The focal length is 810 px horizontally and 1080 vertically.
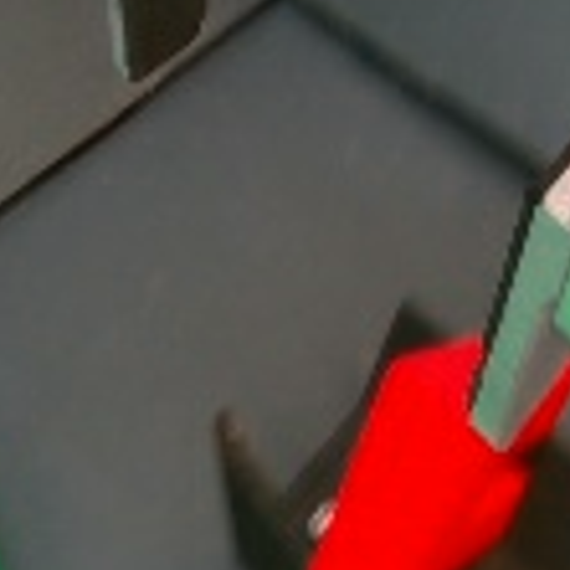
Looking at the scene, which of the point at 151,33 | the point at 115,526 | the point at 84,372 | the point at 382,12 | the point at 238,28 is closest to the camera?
the point at 151,33

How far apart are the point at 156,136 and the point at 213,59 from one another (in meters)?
0.06

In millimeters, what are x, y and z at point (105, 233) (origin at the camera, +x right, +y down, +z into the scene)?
(-96, -20, 427)

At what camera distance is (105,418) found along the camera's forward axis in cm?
36.6

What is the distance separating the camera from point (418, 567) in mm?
236

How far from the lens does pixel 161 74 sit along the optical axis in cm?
48.1

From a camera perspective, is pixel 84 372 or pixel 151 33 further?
pixel 84 372

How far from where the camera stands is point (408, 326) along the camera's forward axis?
342 mm

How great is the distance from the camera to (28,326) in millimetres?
397

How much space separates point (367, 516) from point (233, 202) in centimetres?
22.1

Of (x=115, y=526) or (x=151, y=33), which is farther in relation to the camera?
(x=115, y=526)

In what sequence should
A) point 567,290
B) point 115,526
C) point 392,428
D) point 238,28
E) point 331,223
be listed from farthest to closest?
point 238,28
point 331,223
point 115,526
point 392,428
point 567,290

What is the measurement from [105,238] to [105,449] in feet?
0.33

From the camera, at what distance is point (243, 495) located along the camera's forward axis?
28.0 cm

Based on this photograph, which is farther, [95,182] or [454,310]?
[95,182]

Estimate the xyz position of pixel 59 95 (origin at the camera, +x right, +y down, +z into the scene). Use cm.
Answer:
(-12.6, -7.9, 44.9)

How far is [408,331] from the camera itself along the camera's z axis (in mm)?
342

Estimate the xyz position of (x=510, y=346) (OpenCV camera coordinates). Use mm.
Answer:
(32, 7, 115)

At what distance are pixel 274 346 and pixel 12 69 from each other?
18.8cm

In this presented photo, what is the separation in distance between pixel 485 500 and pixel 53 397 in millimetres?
206

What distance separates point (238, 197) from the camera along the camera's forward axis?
0.44 meters

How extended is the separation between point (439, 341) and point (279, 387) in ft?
0.25

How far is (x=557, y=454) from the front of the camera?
30.5 centimetres
